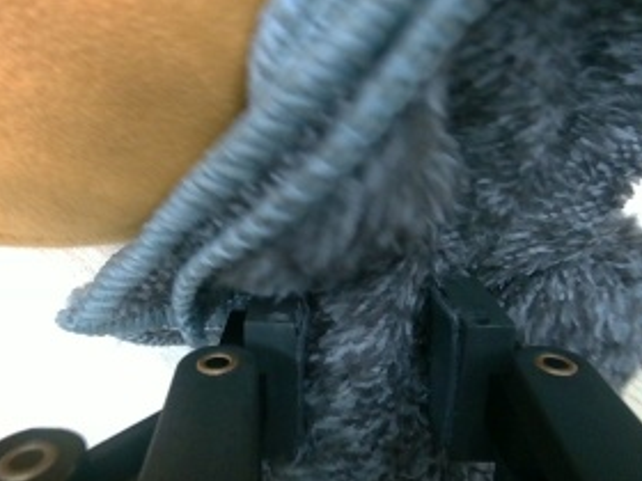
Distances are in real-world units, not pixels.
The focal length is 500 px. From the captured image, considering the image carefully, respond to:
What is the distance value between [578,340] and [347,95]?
6.0 cm

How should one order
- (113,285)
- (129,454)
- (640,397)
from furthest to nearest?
1. (640,397)
2. (113,285)
3. (129,454)

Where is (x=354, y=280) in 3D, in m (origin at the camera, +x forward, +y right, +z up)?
(0.084, 0.006, -0.007)

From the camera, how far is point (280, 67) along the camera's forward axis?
69mm

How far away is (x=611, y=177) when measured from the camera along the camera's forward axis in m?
0.09

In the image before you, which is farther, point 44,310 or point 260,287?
point 44,310

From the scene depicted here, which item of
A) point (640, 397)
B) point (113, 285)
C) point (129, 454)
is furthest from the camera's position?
point (640, 397)

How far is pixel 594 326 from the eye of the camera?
3.51 inches

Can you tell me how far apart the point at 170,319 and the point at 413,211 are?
4.7cm

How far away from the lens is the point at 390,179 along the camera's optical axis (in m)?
0.08

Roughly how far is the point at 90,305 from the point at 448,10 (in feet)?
0.25

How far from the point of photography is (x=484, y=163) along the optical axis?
0.09 meters

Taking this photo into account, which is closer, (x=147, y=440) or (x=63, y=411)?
(x=147, y=440)

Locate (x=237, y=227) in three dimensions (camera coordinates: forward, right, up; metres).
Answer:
(0.076, -0.013, 0.002)

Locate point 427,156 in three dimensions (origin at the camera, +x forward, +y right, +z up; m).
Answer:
(0.079, 0.017, 0.013)

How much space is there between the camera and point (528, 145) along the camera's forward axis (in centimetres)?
8.5

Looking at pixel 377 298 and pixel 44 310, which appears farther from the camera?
pixel 44 310

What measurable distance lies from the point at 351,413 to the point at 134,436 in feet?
0.12

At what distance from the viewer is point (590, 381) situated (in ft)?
0.21

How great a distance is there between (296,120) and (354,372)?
0.04 meters

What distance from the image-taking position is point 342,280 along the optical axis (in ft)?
0.27

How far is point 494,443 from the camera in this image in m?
0.07

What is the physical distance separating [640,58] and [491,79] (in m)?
0.03
